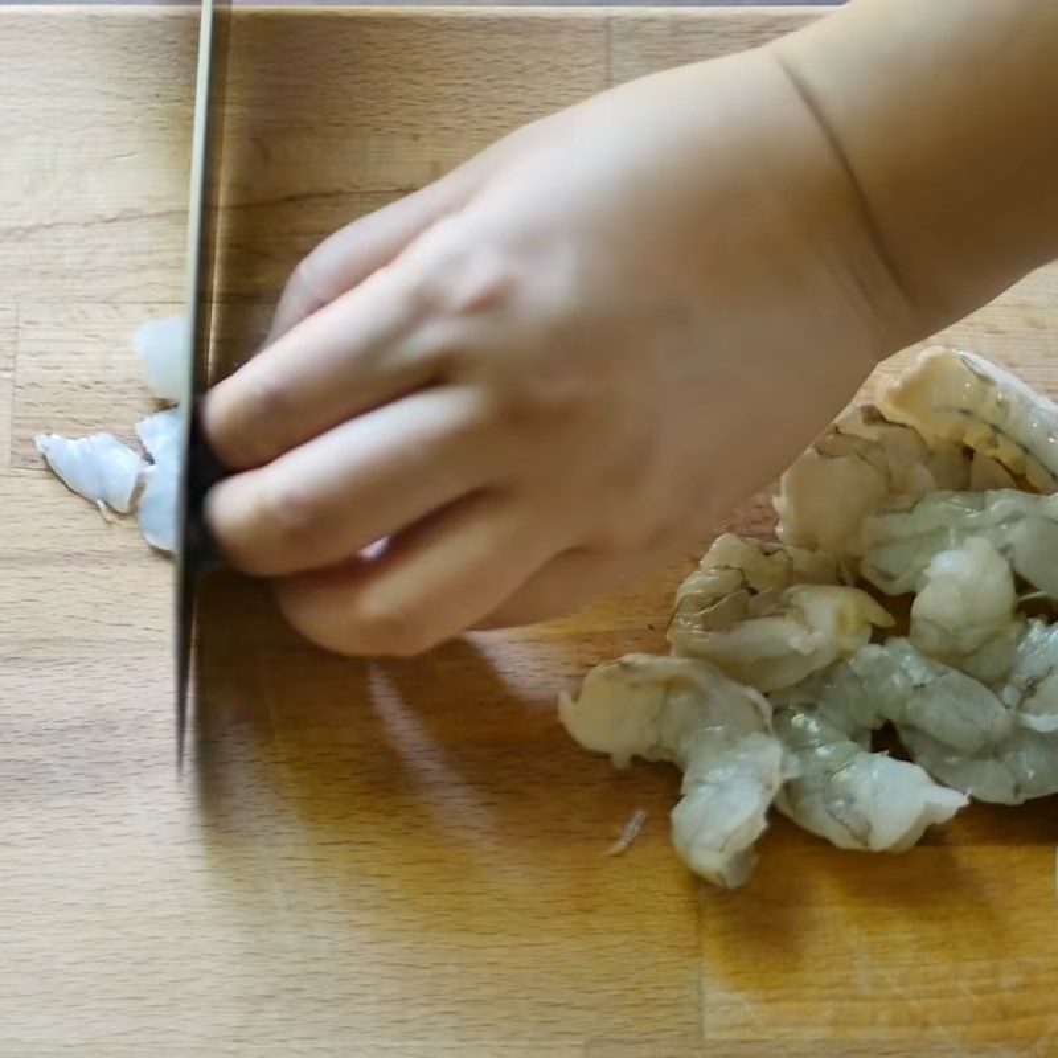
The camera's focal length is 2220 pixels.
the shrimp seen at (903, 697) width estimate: 1.6cm
